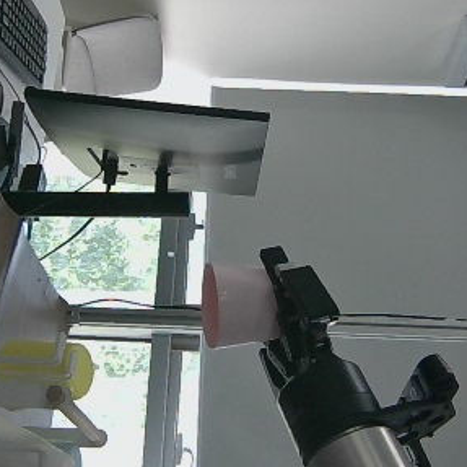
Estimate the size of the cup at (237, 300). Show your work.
Real span ≈ 6.4 cm
Opposite edges: (233, 265), (243, 341)
Apparent span = sqrt((243 - 233)^2 + (341 - 265)^2) = 77 px
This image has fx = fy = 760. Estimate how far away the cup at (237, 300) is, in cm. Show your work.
Distance from the camera = focal length * real span / apparent span = 760 * 6.4 / 77 = 63.2 cm
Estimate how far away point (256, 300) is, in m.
0.638
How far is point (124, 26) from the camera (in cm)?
242.9
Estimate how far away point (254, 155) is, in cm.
110.6
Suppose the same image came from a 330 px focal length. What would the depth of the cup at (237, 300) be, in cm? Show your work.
Distance from the camera = focal length * real span / apparent span = 330 * 6.4 / 77 = 27.4 cm
